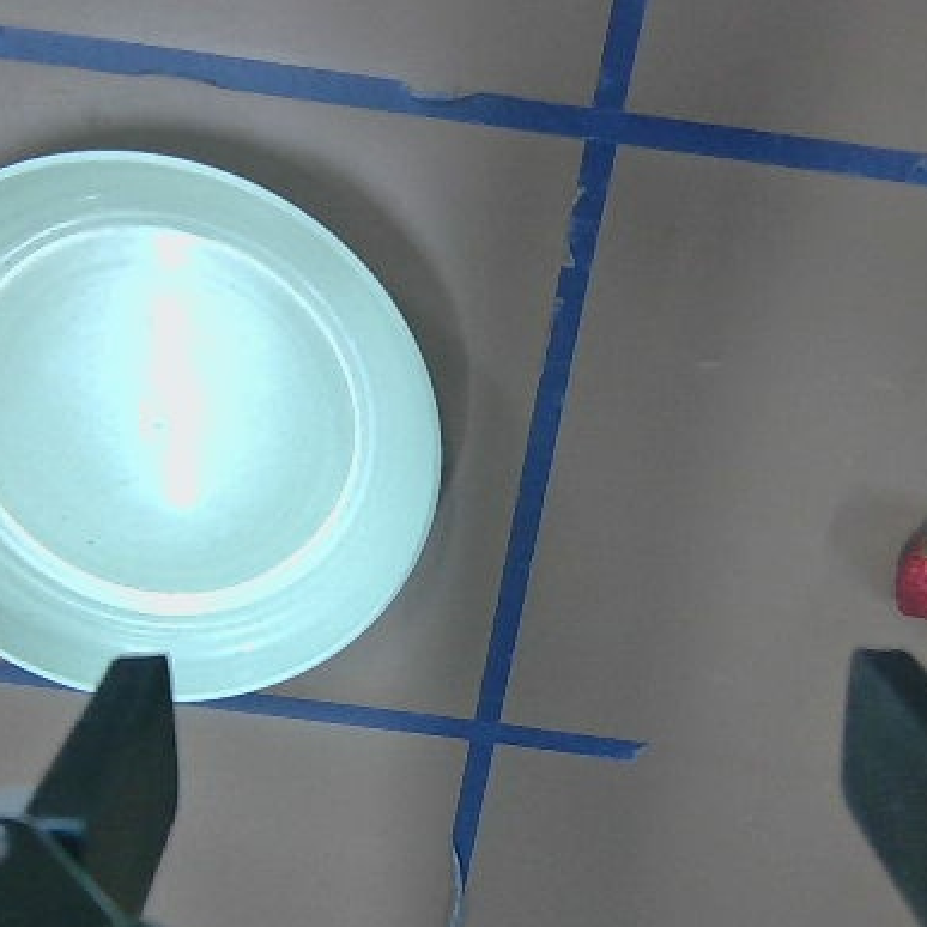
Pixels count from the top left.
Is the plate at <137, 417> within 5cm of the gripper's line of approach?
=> Nope.
